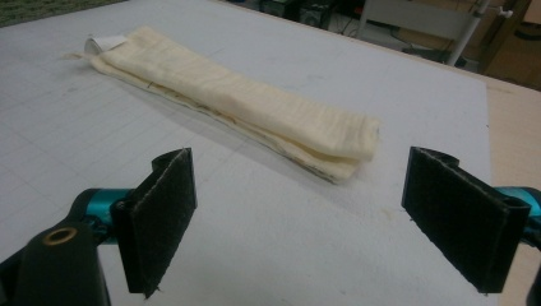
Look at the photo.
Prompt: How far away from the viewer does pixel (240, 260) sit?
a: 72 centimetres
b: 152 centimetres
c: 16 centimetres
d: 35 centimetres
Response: c

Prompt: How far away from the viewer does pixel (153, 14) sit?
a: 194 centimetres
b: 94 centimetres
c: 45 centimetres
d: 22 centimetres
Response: c

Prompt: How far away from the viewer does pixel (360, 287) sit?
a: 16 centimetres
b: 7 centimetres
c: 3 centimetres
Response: a

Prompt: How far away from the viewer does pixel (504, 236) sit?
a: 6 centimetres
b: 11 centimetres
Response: a

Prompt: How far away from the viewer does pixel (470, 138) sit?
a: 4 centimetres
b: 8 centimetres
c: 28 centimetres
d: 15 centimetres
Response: c

